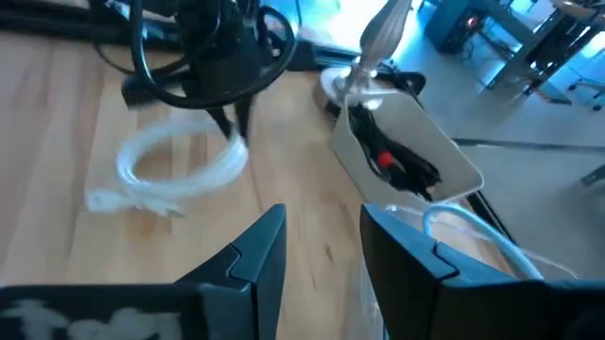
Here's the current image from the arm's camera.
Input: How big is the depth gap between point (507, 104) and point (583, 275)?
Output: About 1.19 m
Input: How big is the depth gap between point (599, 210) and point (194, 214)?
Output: About 1.92 m
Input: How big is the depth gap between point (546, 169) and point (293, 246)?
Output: About 2.05 m
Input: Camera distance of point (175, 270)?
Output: About 0.30 m
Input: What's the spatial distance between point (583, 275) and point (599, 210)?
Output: About 0.81 m
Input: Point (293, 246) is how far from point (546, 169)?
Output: About 2.83 m
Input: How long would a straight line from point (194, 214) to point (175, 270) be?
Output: About 0.06 m
